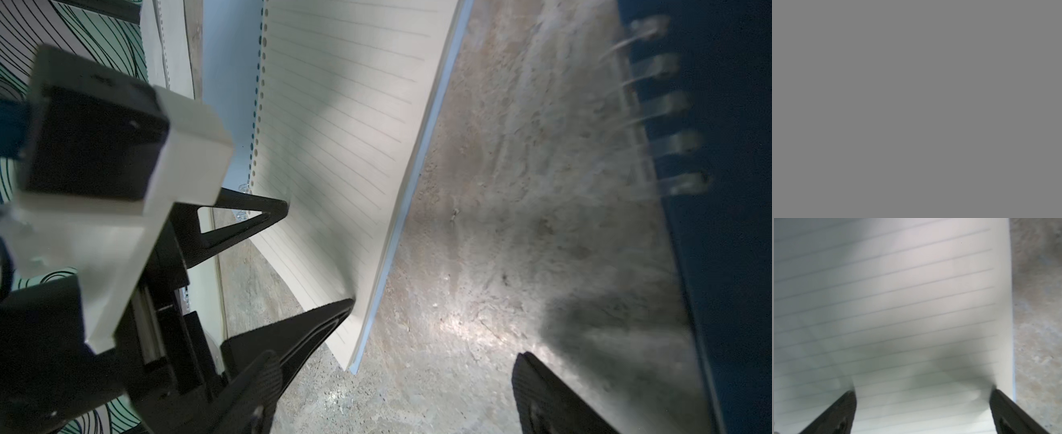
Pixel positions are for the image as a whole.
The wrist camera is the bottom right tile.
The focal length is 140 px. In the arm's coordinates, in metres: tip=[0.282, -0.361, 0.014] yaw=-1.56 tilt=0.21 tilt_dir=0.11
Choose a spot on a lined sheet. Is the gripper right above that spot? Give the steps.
Lined sheet: at (877, 275)
Spot straight below the gripper: (923, 389)
Gap right in the picture ≈ -0.026 m
Gap up in the picture ≈ 0.073 m
Picture right, in the arm's axes = (cos(yaw), sin(yaw)) = (cos(-1.56), sin(-1.56)) = (0.011, -1.000)
Picture up, in the arm's axes = (-sin(yaw), cos(yaw)) = (1.000, 0.011)
Move = gap right * picture right + gap up * picture up = -0.026 * (0.011, -1.000) + 0.073 * (1.000, 0.011) = (0.073, 0.027) m
New position = tip + move = (0.282, -0.361) + (0.073, 0.027) = (0.355, -0.334) m
Distance to move = sqrt(0.073^2 + 0.027^2) = 0.078 m
Lined up (within 0.02 m)? 0.078 >= 0.02, so no
